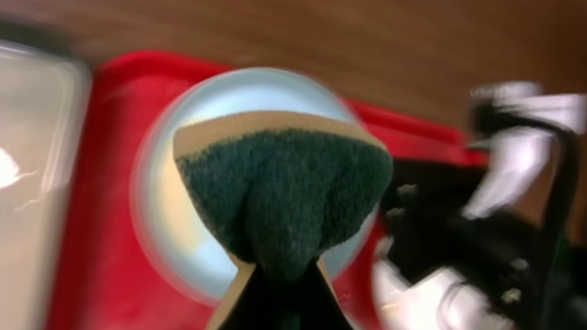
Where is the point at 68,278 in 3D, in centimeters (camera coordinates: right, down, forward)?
(-15.6, 7.9, 21.6)

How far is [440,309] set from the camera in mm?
341

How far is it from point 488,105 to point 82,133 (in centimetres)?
26.3

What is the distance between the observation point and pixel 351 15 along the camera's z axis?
12.45 inches

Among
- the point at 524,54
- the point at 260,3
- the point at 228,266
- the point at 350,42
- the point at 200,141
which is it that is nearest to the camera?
the point at 200,141

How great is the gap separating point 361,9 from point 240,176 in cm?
30.4

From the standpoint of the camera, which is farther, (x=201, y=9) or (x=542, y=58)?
(x=542, y=58)

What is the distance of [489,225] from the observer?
189 mm

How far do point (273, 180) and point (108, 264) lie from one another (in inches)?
8.25

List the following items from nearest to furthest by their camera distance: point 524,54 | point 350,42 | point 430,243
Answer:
point 430,243
point 350,42
point 524,54

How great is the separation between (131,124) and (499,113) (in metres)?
0.242

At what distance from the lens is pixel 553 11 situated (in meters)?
0.443

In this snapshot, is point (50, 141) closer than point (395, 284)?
Yes

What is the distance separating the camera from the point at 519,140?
173 millimetres

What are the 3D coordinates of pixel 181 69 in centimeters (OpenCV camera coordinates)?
(-8.6, -7.4, 24.3)

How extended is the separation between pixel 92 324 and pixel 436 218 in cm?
24.9

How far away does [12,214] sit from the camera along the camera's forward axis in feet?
0.673

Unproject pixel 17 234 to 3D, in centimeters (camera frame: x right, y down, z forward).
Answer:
(-18.3, 4.6, 20.6)

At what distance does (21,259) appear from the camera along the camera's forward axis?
206 mm

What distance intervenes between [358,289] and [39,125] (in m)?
0.293

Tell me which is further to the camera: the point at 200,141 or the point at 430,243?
the point at 430,243

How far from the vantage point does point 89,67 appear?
8.88 inches

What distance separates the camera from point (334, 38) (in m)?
0.308
